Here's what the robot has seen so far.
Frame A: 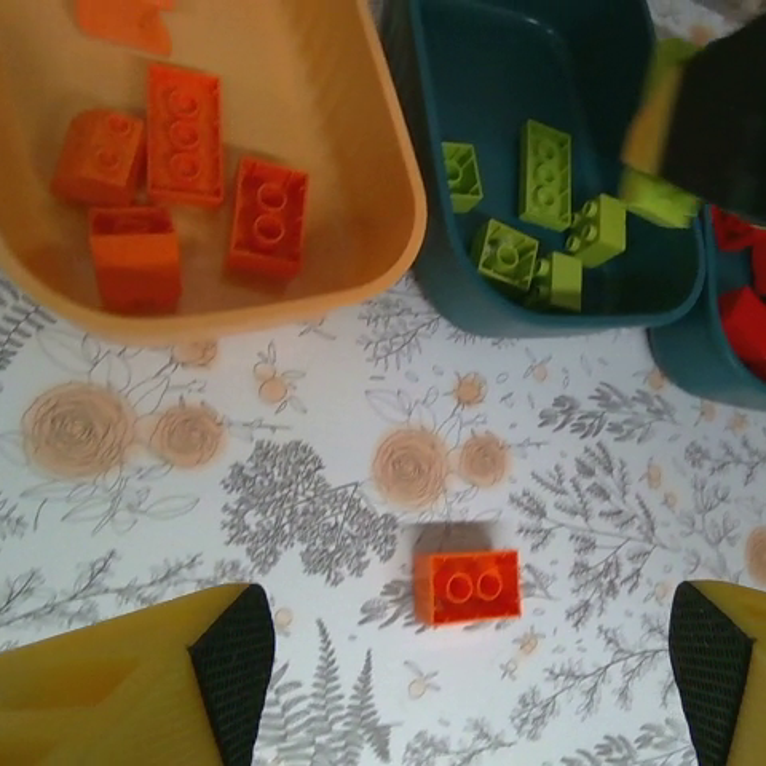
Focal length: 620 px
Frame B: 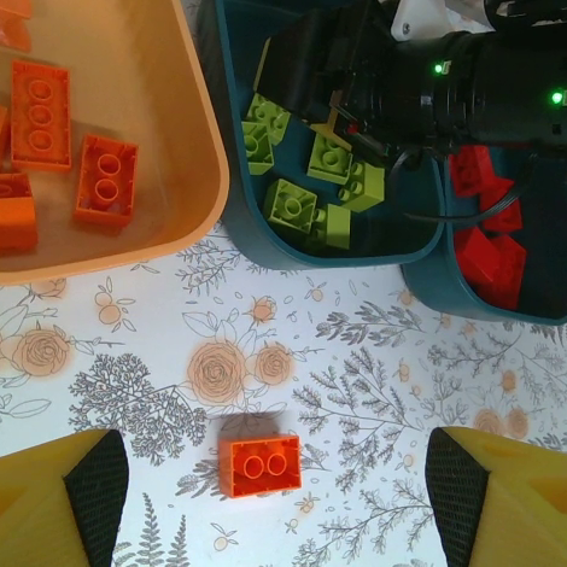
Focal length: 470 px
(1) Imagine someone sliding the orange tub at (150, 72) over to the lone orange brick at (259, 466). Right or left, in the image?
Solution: right
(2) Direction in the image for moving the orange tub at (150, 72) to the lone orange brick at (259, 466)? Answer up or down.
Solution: down
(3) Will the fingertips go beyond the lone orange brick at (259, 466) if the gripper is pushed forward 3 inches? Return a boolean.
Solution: false
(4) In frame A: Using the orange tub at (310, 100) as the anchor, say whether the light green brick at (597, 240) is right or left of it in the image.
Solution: right
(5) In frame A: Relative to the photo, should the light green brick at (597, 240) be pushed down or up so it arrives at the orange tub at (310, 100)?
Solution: up
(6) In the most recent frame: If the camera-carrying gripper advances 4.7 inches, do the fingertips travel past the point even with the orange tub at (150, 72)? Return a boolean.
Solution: false
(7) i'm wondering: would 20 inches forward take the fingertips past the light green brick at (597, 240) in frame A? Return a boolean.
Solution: true
